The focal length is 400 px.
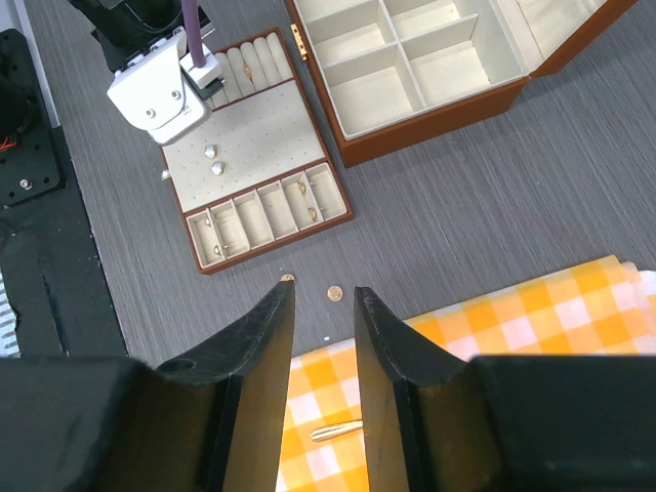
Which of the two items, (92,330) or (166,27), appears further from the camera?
(92,330)

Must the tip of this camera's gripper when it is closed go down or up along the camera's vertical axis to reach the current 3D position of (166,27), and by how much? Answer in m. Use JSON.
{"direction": "up", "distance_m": 0.171}

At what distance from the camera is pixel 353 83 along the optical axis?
0.411m

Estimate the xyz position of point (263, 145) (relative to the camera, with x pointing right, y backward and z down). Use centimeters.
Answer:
(-6.4, -39.0, -9.8)

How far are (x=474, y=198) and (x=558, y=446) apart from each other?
0.385 m

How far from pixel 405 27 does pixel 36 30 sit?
417 millimetres

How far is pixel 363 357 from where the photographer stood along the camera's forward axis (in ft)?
0.345

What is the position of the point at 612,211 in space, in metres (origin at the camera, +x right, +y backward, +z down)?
(0.268, -0.377, -0.032)

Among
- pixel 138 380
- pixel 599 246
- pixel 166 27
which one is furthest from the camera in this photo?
pixel 599 246

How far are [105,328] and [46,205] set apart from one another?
0.148 m

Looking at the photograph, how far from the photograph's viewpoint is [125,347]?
39.6cm

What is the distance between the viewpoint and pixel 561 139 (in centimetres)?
39.0

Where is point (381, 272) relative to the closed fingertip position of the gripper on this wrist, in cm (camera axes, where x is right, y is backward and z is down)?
(5.3, -23.7, 0.8)

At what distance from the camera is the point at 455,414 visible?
41 millimetres

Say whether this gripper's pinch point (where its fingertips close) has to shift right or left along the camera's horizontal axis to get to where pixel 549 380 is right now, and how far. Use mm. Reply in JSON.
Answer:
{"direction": "right", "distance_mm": 21}

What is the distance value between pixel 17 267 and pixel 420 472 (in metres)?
0.491

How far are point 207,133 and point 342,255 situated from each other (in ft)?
0.590

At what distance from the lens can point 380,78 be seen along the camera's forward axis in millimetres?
409

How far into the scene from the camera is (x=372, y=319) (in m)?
0.106

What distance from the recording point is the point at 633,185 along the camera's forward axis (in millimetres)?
379

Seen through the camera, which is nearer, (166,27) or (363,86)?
(166,27)

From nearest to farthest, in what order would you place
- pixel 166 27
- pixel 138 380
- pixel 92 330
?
pixel 138 380
pixel 166 27
pixel 92 330

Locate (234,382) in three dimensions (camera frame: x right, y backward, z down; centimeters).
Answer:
(-1.4, -6.1, 2.1)

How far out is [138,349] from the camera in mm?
394

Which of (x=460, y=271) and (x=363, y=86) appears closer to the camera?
(x=460, y=271)

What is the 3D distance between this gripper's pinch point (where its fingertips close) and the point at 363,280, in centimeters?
24.0

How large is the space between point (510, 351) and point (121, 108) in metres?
0.363
